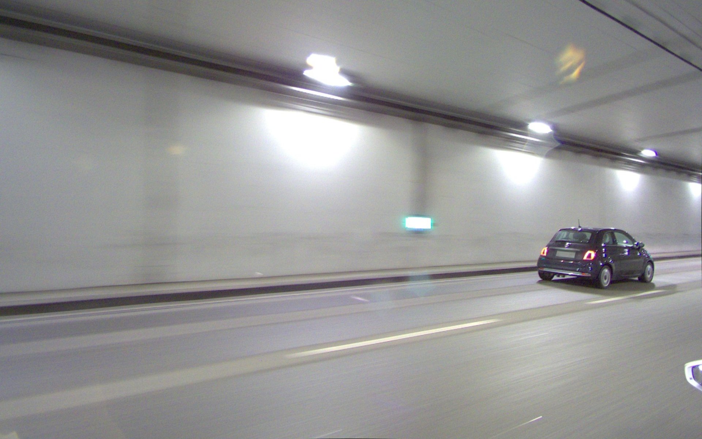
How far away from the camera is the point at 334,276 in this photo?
828 cm

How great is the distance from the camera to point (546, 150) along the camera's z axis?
48.0 feet

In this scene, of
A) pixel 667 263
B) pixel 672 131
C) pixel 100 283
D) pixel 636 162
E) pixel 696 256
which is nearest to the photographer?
pixel 100 283

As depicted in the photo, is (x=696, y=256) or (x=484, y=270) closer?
(x=484, y=270)

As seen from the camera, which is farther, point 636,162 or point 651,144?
point 636,162

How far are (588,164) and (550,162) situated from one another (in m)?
2.90

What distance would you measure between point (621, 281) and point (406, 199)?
231 inches

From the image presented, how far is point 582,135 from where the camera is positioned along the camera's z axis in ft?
50.6

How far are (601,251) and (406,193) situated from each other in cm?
516

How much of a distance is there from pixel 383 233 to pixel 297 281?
11.7 feet

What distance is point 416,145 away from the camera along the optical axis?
11162 millimetres

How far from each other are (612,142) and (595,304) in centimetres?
1384

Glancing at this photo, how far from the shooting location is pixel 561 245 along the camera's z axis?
28.1 feet

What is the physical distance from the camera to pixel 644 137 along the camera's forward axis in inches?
616

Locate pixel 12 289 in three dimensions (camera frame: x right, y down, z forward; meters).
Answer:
(-5.73, 1.08, 6.03)

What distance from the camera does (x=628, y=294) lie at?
7.49m

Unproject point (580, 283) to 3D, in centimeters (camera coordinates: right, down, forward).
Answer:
(528, 138, 840)

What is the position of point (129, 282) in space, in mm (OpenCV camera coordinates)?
(-4325, 1130, 6951)

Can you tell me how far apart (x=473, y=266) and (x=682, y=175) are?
19.9m

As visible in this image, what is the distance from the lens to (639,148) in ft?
56.4

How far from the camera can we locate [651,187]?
19.5 meters

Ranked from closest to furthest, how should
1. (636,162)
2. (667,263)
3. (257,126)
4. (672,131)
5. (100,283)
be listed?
(100,283) → (257,126) → (667,263) → (672,131) → (636,162)

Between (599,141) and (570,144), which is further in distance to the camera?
(599,141)
